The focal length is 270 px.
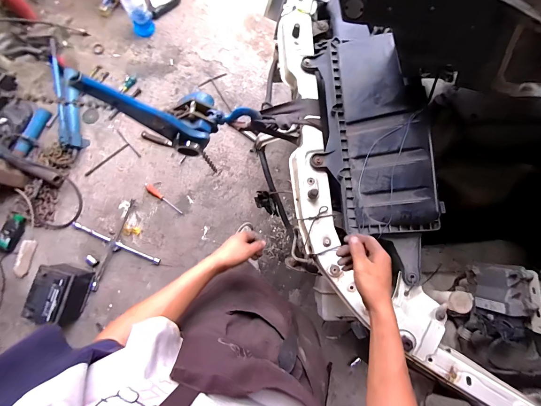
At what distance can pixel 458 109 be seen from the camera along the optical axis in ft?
2.205

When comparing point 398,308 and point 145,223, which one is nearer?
point 398,308

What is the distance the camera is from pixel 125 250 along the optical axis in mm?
1525

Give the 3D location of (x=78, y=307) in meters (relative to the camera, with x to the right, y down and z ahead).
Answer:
(-0.996, 0.540, 1.409)

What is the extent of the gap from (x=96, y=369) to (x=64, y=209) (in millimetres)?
1728

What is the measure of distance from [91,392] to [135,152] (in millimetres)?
1645

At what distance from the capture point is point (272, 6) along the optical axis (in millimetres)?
912

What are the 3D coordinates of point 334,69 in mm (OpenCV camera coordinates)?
(155, -324, 660)

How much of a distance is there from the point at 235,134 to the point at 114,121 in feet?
2.587

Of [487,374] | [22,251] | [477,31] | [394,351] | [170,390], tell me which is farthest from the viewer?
[22,251]

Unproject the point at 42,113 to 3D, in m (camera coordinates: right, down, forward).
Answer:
(-1.435, -0.564, 1.712)

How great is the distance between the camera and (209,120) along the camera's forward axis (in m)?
0.682

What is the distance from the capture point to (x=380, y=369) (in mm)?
402

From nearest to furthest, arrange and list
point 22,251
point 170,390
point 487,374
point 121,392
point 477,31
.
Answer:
point 121,392
point 170,390
point 477,31
point 487,374
point 22,251

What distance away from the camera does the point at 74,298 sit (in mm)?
1365

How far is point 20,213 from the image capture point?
1557 mm

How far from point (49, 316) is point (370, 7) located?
5.558 ft

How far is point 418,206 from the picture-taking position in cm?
56.8

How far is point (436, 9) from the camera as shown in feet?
1.398

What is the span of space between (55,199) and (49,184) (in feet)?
0.307

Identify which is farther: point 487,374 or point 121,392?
point 487,374

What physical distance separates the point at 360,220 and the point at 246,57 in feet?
5.111
